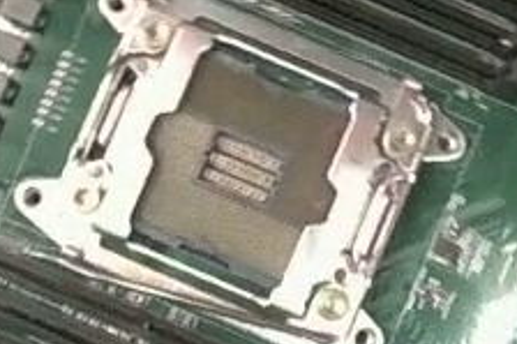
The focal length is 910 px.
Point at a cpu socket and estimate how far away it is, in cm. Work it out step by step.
Position in the image: (236, 181)
Endpoints: (91, 110), (388, 232)
Size in the image = sqrt((388 - 91)**2 + (232 - 110)**2) = 321 px
Actual size ~ 8.3 cm
Distance from the camera = focal length * actual size / size in the image = 910 * 8.3 / 321 = 23.5 cm
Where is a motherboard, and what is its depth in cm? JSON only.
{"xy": [123, 158], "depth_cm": 23.5}
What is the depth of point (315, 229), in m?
0.235
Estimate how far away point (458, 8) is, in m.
0.237
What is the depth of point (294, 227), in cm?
23.7
